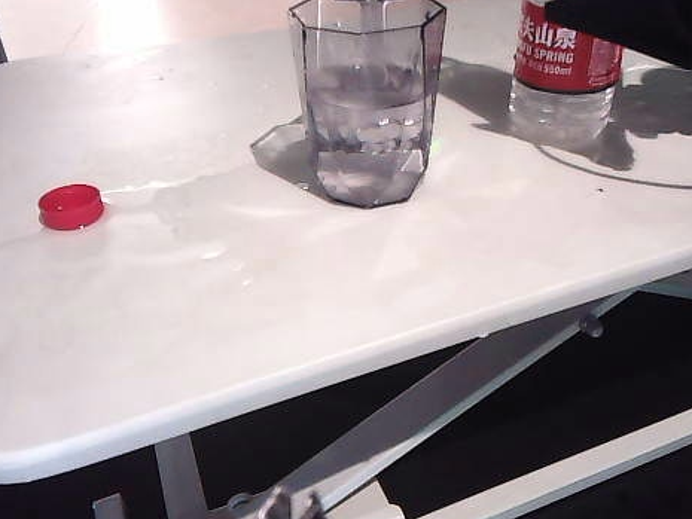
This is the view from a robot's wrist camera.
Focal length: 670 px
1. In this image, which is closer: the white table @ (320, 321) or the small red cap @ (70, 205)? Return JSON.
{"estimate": "white table"}
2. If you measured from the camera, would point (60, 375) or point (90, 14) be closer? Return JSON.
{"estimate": "point (60, 375)"}
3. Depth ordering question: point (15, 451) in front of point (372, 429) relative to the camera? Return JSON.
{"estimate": true}
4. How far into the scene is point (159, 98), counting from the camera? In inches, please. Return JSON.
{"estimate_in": 21.0}
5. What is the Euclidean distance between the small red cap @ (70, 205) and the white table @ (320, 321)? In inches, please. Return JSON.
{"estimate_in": 6.7}
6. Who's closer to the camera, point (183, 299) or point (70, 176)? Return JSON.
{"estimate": "point (183, 299)"}
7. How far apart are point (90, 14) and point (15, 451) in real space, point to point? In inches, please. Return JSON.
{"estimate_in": 139.1}
